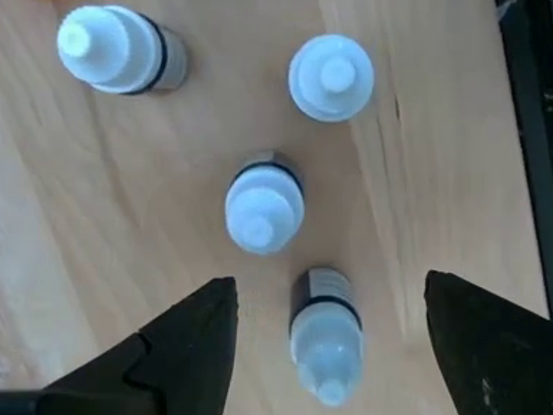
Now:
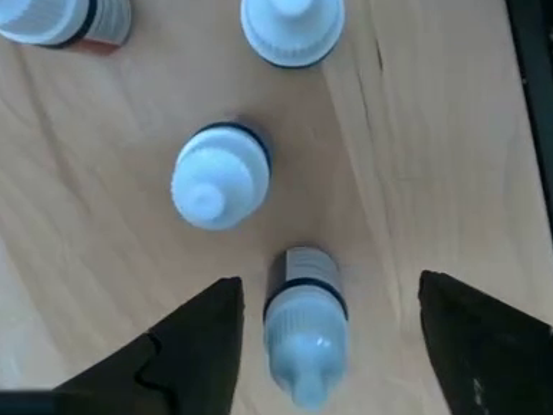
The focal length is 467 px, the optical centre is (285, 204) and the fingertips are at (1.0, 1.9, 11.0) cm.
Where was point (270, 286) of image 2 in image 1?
[295, 301]
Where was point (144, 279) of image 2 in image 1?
[180, 289]
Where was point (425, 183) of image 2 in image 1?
[432, 217]
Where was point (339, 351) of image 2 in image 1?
[356, 358]
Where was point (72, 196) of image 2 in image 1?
[124, 214]
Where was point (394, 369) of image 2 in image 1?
[398, 378]
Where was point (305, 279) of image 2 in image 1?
[327, 297]
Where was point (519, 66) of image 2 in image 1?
[517, 121]
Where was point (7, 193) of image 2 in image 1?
[67, 209]
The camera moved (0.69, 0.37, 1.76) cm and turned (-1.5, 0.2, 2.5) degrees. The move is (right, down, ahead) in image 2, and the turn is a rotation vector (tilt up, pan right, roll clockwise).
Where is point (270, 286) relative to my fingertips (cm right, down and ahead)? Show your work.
Match in image 1: (295, 301)
Lens distortion: small
Without the rotation = (295, 301) rotated by (1.5, -0.2, -2.5) degrees = (297, 288)
Shift in x = 297 − 270 = 27 px
Pixels from centre = 297 − 285 = 12 px
Depth = (focal length × move right − pixels from centre × move ahead) ÷ shift = (467 × 0.69 − 12 × 1.76) ÷ 27 = (322.23 − 21.12) ÷ 27 = 301.11 ÷ 27 = 11.2 cm
Right of the camera = (x − centre x) × depth ÷ focal length = (270 − 285) × 11.2 ÷ 467 = -0.4 cm
Down from the camera = (y − centre y) × depth ÷ focal length = (286 − 204) × 11.2 ÷ 467 = 2.0 cm
Offset = (right, down, depth) − fingertips = (-0.4, 2.0, 11.2) − (1.0, 1.9, 11.0) = (-1.4, 0.1, 0.2) cm
Would the fingertips close on that exact spot? yes
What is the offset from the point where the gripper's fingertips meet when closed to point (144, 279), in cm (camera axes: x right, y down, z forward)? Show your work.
Match in image 1: (180, 289)
Lens distortion: small
Without the rotation = (180, 289) rotated by (1.5, -0.2, -2.5) degrees = (182, 281)
Shift in x = 182 − 144 = 38 px
Pixels from centre = 182 − 285 = -103 px
Depth = (focal length × move right − pixels from centre × move ahead) ÷ shift = (467 × 0.69 − (-103) × 1.76) ÷ 38 = (322.23 − (-181.28)) ÷ 38 = 503.51 ÷ 38 = 13.3 cm
Right of the camera = (x − centre x) × depth ÷ focal length = (144 − 285) × 13.3 ÷ 467 = -4.0 cm
Down from the camera = (y − centre y) × depth ÷ focal length = (279 − 204) × 13.3 ÷ 467 = 2.1 cm
Offset = (right, down, depth) − fingertips = (-4.0, 2.1, 13.3) − (1.0, 1.9, 11.0) = (-5.0, 0.2, 2.3) cm
Would the fingertips close on that exact spot? no
